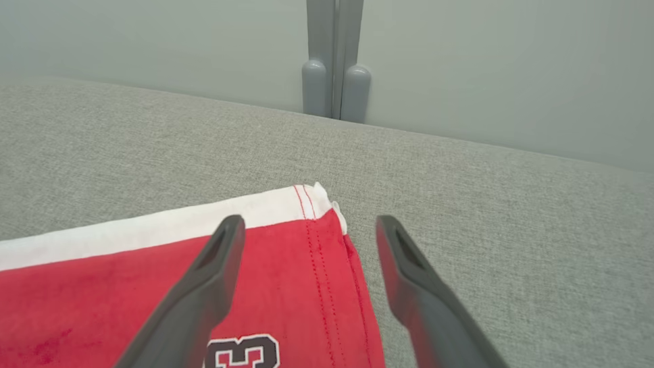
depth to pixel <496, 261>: 18.8 cm
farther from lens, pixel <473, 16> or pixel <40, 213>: pixel <473, 16>
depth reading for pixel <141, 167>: 21.7 cm
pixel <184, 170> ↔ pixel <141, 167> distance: 3.1 cm
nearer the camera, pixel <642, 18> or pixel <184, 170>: pixel <184, 170>
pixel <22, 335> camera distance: 12.4 cm
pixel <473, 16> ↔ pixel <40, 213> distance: 47.3 cm
